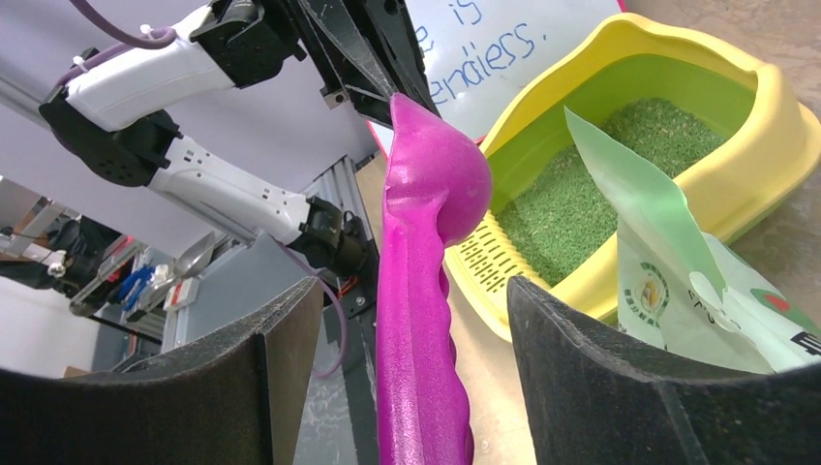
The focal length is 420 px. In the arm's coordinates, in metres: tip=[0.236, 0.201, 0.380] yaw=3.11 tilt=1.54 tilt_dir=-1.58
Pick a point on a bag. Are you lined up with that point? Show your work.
Bag: at (744, 328)
Spot straight below the gripper: (622, 449)
Offset right in the image: about 0.102 m
Offset up in the image: about 0.003 m
Image right, in the arm's axes = (cos(yaw), sin(yaw)) = (cos(3.11), sin(3.11)) = (-1.000, 0.032)
Image up, in the arm's axes = (-sin(yaw), cos(yaw)) = (-0.032, -1.000)
Move = offset right * image right + offset up * image up = 0.102 * (-1.000, 0.032) + 0.003 * (-0.032, -1.000) = (-0.102, 0.000) m
New position = tip + move = (0.236, 0.201) + (-0.102, 0.000) = (0.134, 0.201) m
Length of the move = sqrt((-0.102)^2 + 0.000^2) = 0.102 m
Lined up (within 0.02 m)? 0.102 >= 0.02, so no
